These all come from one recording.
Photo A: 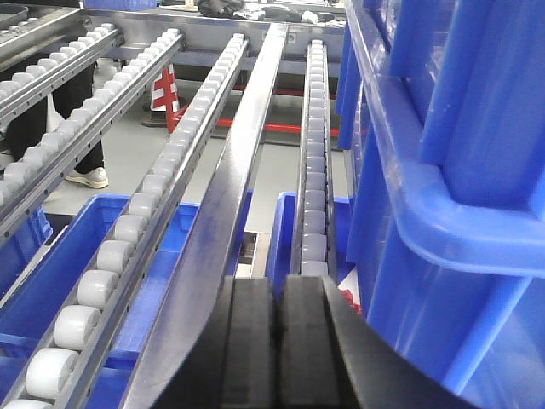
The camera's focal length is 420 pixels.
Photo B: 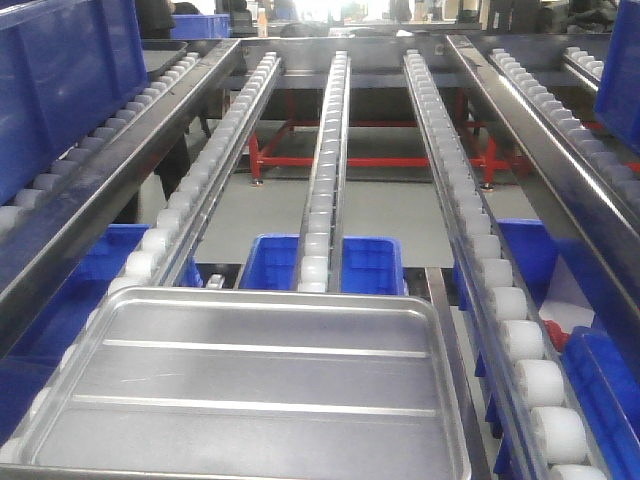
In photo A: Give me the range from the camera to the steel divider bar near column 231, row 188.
16.4 inches.

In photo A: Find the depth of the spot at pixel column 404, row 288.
8.7 inches.

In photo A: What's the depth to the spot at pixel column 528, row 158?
5.6 inches.

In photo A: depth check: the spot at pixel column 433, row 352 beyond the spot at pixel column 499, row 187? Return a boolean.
True

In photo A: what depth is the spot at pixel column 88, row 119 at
22.4 inches.

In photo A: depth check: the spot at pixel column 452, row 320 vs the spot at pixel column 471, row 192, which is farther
The spot at pixel column 452, row 320.

